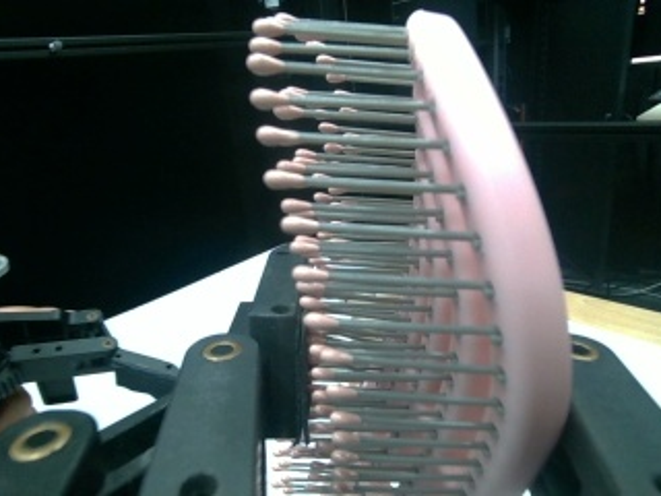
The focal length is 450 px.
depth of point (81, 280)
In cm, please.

Roughly 110.2cm from the viewpoint.

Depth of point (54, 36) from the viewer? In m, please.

That's 0.974m.

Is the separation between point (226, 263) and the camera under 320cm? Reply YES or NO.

YES

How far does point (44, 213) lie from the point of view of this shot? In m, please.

1.016m, roughly.

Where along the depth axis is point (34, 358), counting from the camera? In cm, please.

It's roughly 22.5cm from the lens.

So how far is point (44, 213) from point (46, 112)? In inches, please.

Estimated: 8.8in.

